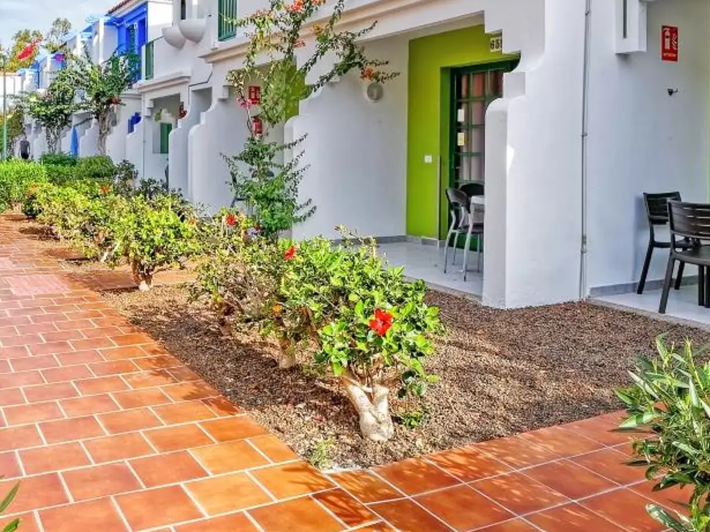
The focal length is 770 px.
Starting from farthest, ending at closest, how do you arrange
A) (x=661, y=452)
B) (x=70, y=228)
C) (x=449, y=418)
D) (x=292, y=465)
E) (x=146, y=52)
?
(x=146, y=52), (x=70, y=228), (x=449, y=418), (x=292, y=465), (x=661, y=452)

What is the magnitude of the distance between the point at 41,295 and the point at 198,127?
6.93m

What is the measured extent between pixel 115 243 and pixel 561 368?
5954 mm

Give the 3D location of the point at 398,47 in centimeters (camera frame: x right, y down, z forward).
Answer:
(65, -372, 1283)

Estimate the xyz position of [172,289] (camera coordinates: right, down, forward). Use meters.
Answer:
(-2.27, 0.26, 9.24)

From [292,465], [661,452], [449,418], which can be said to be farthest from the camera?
[449,418]

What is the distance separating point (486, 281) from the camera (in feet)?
28.1

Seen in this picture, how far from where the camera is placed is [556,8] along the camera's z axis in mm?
8041

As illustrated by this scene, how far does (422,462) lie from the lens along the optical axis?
183 inches

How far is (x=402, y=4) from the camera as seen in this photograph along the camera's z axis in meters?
9.72

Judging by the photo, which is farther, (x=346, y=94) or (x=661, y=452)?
(x=346, y=94)

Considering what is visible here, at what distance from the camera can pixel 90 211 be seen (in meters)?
11.0

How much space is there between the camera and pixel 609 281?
29.6 feet

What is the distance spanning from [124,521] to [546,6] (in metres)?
6.49

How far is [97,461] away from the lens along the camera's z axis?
4.35 meters

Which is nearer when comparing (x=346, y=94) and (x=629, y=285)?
(x=629, y=285)

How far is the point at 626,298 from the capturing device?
29.0ft

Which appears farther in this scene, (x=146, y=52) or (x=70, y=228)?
(x=146, y=52)

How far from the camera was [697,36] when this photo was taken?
9.29m

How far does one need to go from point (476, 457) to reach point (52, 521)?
2.37 m

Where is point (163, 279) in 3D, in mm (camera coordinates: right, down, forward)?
(-2537, 150, 9798)

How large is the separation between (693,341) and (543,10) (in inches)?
135

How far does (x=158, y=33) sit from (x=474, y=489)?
18462mm
